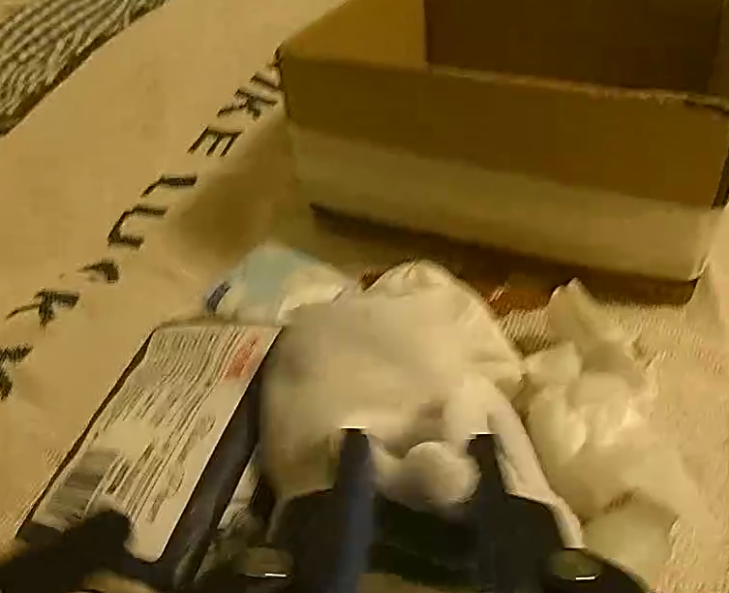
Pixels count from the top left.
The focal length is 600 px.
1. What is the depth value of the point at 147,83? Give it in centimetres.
45.6
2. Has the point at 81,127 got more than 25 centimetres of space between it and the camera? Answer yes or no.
Yes
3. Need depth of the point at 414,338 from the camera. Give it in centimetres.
16.7
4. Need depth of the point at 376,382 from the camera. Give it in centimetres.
16.1
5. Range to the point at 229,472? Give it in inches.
6.8
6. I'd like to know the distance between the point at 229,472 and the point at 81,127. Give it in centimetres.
36.0
